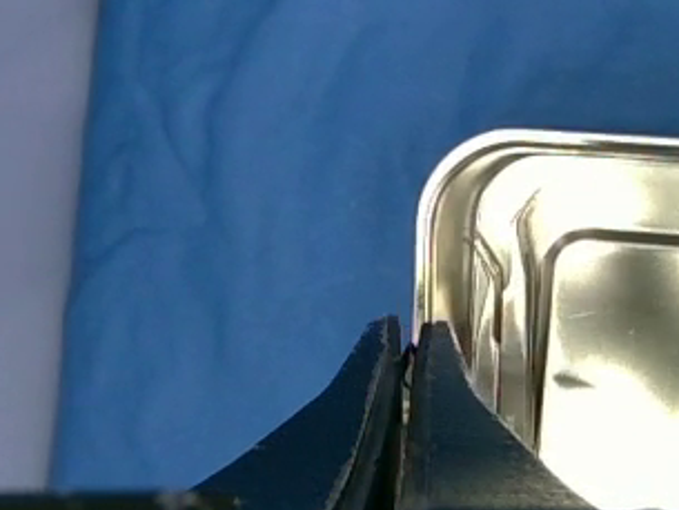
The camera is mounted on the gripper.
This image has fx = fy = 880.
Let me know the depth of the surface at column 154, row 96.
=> 35 centimetres.
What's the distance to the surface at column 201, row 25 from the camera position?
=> 33 centimetres.
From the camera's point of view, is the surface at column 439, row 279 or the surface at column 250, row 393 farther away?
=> The surface at column 250, row 393.
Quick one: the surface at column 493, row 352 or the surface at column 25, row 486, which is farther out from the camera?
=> The surface at column 25, row 486.
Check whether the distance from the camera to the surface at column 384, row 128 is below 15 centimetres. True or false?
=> False.
